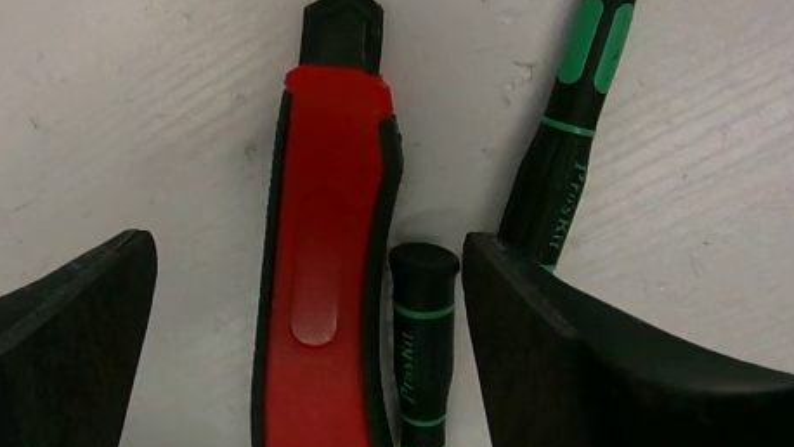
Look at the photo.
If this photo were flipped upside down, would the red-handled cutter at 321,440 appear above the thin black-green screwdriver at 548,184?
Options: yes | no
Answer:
yes
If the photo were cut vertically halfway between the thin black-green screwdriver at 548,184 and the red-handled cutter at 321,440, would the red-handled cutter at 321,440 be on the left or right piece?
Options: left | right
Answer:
left
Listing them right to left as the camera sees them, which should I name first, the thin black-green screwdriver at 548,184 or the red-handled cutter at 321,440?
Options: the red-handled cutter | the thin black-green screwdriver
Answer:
the thin black-green screwdriver
